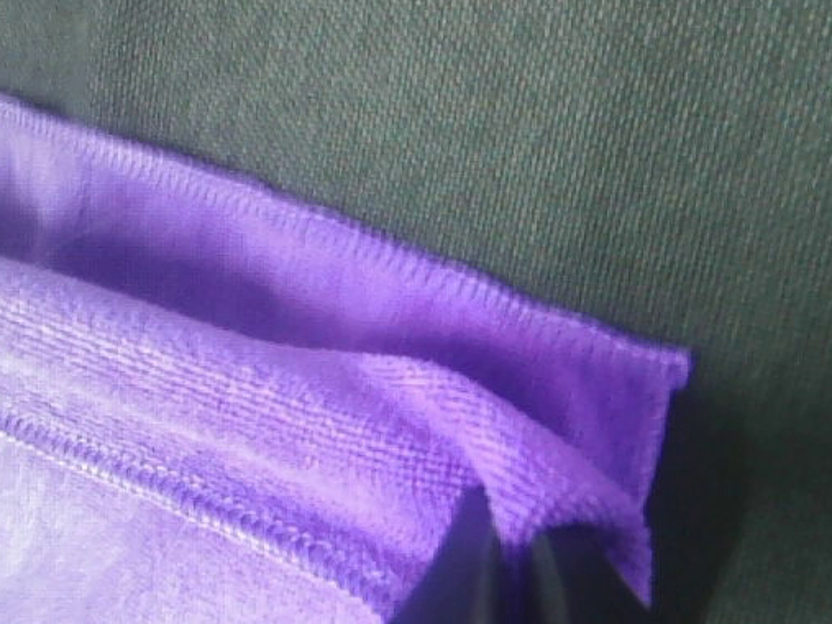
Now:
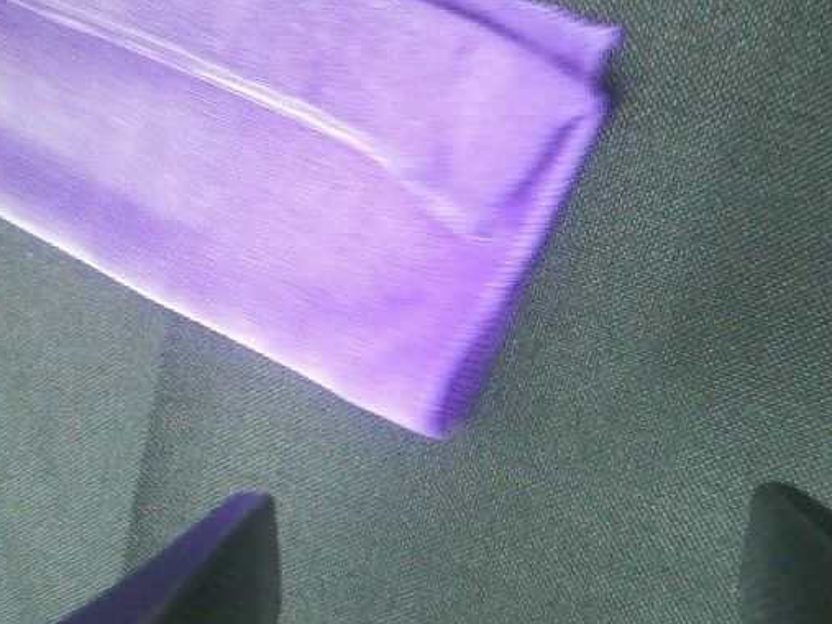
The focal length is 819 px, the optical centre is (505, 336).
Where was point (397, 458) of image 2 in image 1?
out of view
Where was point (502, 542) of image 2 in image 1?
out of view
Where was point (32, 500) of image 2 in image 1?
out of view
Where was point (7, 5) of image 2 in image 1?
out of view
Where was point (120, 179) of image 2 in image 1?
out of view
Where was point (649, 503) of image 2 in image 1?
out of view
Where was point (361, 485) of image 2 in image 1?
out of view
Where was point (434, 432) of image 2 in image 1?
out of view
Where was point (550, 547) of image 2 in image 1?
out of view
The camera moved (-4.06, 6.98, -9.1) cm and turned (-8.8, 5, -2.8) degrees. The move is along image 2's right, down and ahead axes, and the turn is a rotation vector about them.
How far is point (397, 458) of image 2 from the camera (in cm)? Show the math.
Match in image 1: out of view, so can't triangulate
Estimated depth ≈ 30.0 cm
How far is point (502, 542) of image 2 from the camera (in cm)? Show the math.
Match in image 1: out of view, so can't triangulate
Estimated depth ≈ 29.3 cm
